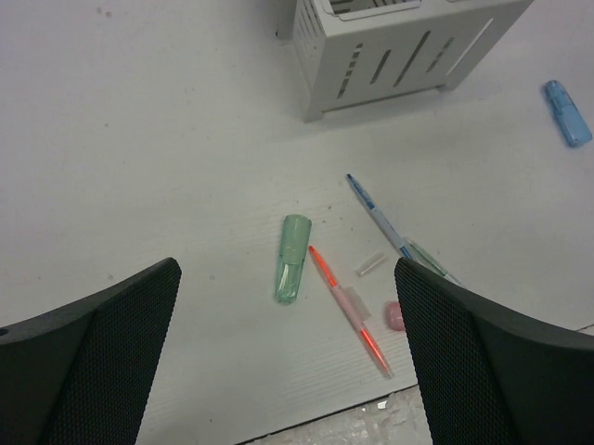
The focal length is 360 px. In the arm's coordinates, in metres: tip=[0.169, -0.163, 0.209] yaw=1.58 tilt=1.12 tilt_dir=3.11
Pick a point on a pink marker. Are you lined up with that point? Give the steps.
Pink marker: at (393, 317)
Spot straight below the gripper: (272, 309)
Offset right in the image ≈ 0.117 m
Offset up in the image ≈ -0.007 m
Image right, in the arm's axes = (cos(yaw), sin(yaw)) = (cos(1.58), sin(1.58)) = (-0.009, 1.000)
Image up, in the arm's axes = (-sin(yaw), cos(yaw)) = (-1.000, -0.009)
Move = offset right × image right + offset up × image up = 0.117 × (-0.009, 1.000) + (-0.007) × (-1.000, -0.009) = (0.006, 0.117) m
New position = tip + move = (0.169, -0.163) + (0.006, 0.117) = (0.175, -0.046) m
Length of the move = √(0.006² + 0.117²) = 0.117 m
Lined up (within 0.02 m)? 0.117 ≥ 0.02, so no
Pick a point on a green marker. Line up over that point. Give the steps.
Green marker: at (292, 258)
Spot straight below the gripper: (272, 309)
Offset right in the image ≈ 0.018 m
Offset up in the image ≈ 0.047 m
Image right, in the arm's axes = (cos(yaw), sin(yaw)) = (cos(1.58), sin(1.58)) = (-0.009, 1.000)
Image up, in the arm's axes = (-sin(yaw), cos(yaw)) = (-1.000, -0.009)
Move = offset right × image right + offset up × image up = 0.018 × (-0.009, 1.000) + 0.047 × (-1.000, -0.009) = (-0.047, 0.018) m
New position = tip + move = (0.169, -0.163) + (-0.047, 0.018) = (0.122, -0.145) m
Length of the move = √((-0.047)² + 0.018²) = 0.050 m
Lined up before the move (within 0.02 m)? 0.050 ≥ 0.02, so no
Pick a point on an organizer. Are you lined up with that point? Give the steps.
Organizer: at (399, 56)
Spot straight below the gripper: (272, 309)
Offset right in the image ≈ 0.106 m
Offset up in the image ≈ 0.215 m
Image right, in the arm's axes = (cos(yaw), sin(yaw)) = (cos(1.58), sin(1.58)) = (-0.009, 1.000)
Image up, in the arm's axes = (-sin(yaw), cos(yaw)) = (-1.000, -0.009)
Move = offset right × image right + offset up × image up = 0.106 × (-0.009, 1.000) + 0.215 × (-1.000, -0.009) = (-0.216, 0.104) m
New position = tip + move = (0.169, -0.163) + (-0.216, 0.104) = (-0.047, -0.059) m
Length of the move = √((-0.216)² + 0.104²) = 0.240 m
Lined up (within 0.02 m)? 0.240 ≥ 0.02, so no
